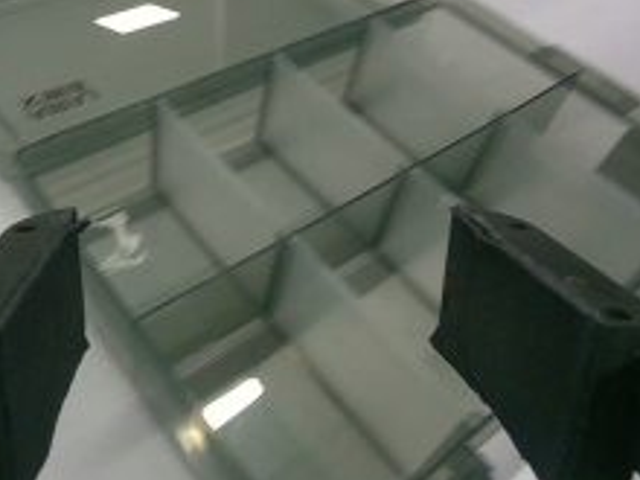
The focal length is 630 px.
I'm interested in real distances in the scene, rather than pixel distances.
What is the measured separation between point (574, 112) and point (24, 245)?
0.740 feet

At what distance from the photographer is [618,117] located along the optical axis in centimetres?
24.6

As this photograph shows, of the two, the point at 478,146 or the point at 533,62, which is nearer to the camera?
the point at 478,146

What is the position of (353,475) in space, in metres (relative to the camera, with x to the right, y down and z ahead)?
(0.008, 0.063, 0.176)

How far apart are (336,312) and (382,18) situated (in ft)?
0.446

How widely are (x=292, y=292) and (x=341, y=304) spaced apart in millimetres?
22

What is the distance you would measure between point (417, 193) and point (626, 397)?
122 millimetres

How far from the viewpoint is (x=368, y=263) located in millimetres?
220

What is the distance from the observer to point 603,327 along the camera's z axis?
0.246ft

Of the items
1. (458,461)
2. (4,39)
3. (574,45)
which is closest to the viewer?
(458,461)

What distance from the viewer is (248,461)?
170mm

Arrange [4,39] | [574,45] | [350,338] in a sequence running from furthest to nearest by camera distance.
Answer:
[574,45], [4,39], [350,338]

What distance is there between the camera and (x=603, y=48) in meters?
0.347

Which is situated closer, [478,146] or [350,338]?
[350,338]

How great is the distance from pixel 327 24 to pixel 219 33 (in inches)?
2.16

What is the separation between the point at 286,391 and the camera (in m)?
0.185

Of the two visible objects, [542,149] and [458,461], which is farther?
[542,149]

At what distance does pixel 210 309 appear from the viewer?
169 millimetres

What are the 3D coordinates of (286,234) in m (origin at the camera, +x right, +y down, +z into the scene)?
(-0.009, -0.002, 0.165)

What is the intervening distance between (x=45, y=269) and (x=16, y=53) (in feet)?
0.681

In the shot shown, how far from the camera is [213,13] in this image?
0.294 m

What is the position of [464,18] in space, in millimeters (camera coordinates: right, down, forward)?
(59, -92, 270)

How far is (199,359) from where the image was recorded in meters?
0.184
